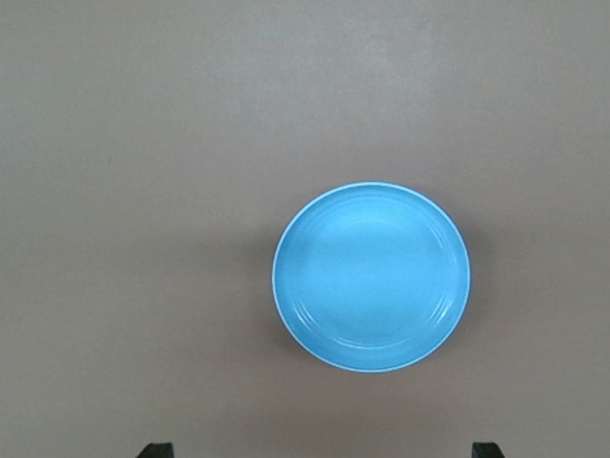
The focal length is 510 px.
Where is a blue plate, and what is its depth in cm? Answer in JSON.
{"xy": [371, 273], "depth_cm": 52.4}
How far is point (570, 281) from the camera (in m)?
0.532
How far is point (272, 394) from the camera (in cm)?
56.0
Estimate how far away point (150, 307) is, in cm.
53.5
